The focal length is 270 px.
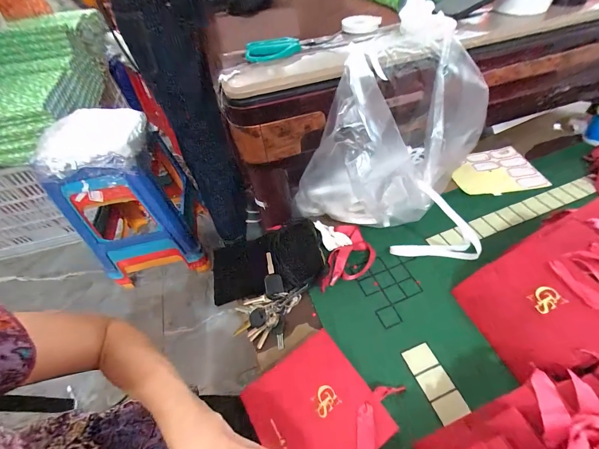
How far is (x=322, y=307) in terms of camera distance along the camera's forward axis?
0.435 meters

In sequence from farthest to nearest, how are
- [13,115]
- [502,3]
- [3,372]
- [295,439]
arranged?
[13,115], [502,3], [295,439], [3,372]

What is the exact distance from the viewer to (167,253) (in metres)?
0.991

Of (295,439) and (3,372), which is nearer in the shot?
(3,372)

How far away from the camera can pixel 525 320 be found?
0.356 m

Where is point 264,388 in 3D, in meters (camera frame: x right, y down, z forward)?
(-0.046, 0.215, 0.358)

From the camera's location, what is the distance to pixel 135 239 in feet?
3.081

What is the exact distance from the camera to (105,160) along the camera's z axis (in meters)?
0.722

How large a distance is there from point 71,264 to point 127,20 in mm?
1059

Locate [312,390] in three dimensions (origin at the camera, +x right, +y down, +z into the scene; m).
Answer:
(0.016, 0.210, 0.345)

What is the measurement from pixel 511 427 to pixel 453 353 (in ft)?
0.377

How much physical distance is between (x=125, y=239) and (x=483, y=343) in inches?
40.12

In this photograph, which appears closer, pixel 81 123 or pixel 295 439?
pixel 295 439

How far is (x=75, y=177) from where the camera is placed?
2.409 ft

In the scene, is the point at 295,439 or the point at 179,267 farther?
the point at 179,267

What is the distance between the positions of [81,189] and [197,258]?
0.417 metres

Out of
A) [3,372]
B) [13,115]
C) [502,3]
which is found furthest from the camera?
[13,115]

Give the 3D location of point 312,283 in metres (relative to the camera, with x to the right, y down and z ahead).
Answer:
(0.021, 0.097, 0.451)

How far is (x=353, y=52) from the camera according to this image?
1.282ft

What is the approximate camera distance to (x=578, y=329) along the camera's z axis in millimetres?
319

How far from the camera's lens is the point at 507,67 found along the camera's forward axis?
45.6 cm

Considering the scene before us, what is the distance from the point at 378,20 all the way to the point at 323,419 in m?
0.598

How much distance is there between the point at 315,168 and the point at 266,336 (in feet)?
0.904
